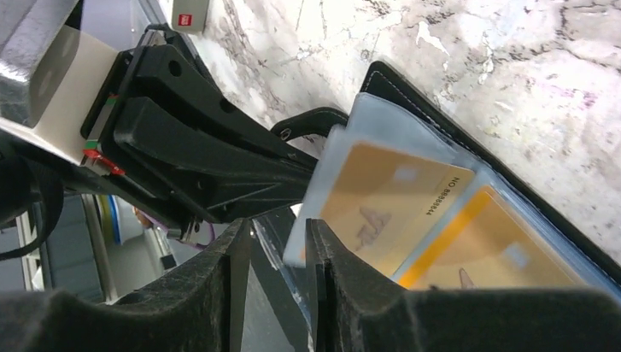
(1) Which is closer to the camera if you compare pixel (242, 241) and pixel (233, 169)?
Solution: pixel (242, 241)
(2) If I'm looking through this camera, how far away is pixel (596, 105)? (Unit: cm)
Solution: 12.0 centimetres
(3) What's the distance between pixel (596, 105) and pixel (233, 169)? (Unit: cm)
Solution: 14.4 centimetres
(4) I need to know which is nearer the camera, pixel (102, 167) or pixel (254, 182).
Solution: pixel (102, 167)
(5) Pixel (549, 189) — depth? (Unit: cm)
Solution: 13.7 centimetres
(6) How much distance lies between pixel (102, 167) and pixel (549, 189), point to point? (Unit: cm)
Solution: 17.9 centimetres
